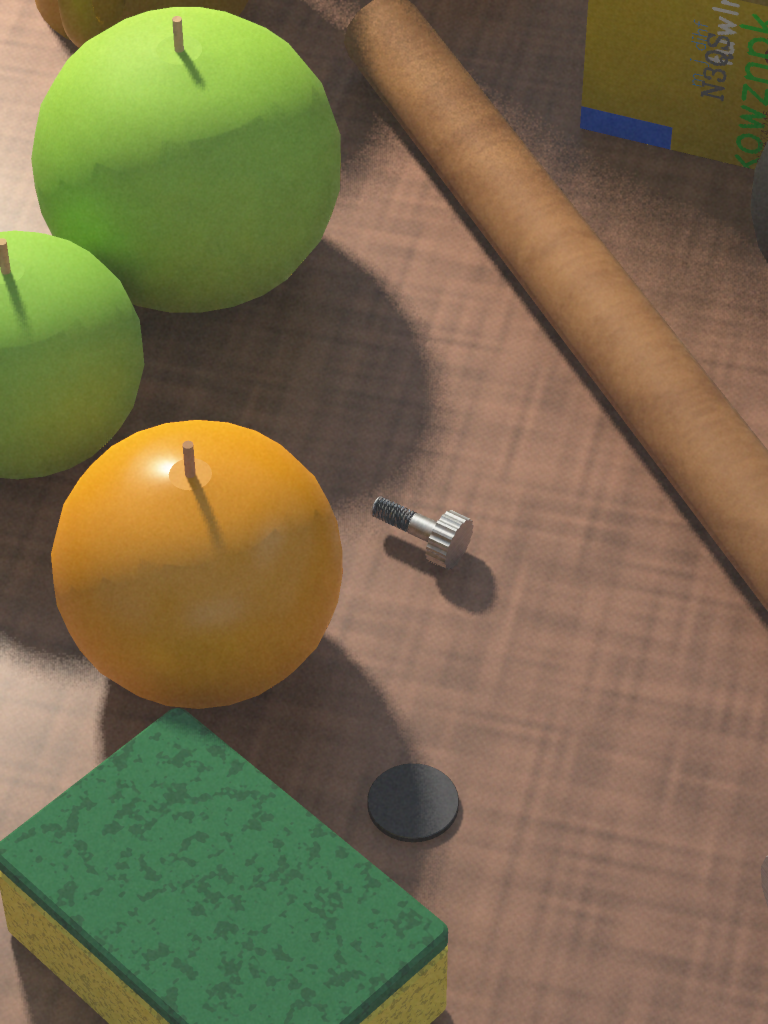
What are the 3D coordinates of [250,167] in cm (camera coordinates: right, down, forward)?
(-3.5, -9.0, 72.5)

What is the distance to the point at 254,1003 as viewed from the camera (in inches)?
23.34

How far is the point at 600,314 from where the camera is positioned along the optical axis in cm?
74.3

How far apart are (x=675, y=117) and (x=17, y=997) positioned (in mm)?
333

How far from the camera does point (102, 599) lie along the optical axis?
25.51 inches

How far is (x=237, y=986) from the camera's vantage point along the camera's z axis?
23.45 inches

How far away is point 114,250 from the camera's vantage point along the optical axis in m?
0.73

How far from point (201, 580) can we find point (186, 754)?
0.131 feet

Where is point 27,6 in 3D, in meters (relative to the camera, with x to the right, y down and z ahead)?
(-0.111, -0.157, 0.867)

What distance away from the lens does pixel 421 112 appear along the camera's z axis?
0.80 m

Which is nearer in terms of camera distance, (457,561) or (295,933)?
(295,933)

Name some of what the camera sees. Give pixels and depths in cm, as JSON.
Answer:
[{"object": "bolt", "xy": [438, 534], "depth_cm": 70.7}]

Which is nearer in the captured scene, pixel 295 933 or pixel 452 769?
pixel 295 933

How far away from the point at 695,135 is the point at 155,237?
0.18 metres

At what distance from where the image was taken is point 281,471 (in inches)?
25.94

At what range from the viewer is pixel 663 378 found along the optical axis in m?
0.73

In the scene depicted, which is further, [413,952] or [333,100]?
[333,100]

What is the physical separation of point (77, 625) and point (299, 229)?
142 millimetres
